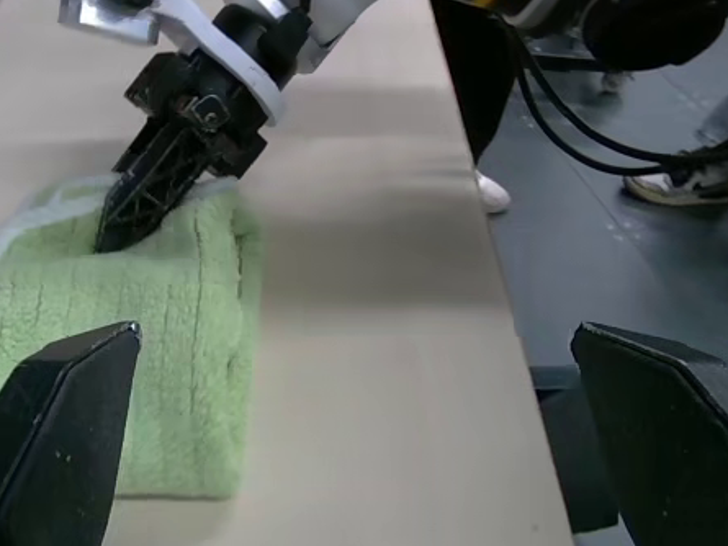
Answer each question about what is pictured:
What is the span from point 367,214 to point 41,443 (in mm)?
300

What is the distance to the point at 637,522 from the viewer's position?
0.285 feet

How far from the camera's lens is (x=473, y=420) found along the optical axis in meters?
0.269

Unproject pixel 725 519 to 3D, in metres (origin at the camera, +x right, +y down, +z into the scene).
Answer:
(0.038, 0.026, 0.070)

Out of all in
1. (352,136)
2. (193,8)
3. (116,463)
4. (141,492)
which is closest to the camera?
(116,463)

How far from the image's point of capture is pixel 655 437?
84 millimetres

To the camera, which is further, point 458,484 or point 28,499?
point 458,484

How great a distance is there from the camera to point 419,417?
267mm

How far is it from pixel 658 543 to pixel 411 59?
0.452 m

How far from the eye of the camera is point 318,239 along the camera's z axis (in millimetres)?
343

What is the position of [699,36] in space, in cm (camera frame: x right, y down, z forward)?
(15.4, -10.9, 31.8)

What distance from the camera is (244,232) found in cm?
32.9

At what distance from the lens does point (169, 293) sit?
0.259 meters

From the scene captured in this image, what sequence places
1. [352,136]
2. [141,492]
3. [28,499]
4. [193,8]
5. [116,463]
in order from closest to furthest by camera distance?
[28,499] → [116,463] → [141,492] → [193,8] → [352,136]

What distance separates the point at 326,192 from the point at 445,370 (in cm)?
13.6

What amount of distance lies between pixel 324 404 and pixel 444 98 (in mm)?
262

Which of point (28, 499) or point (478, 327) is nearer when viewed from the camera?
point (28, 499)

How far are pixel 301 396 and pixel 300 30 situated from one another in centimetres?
17.4

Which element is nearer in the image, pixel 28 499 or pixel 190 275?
pixel 28 499

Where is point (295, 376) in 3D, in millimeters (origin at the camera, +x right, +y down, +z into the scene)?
(-30, 45, 277)

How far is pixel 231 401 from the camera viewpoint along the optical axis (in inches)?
9.85

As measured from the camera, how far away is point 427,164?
39.4 cm

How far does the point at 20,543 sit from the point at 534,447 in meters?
0.231
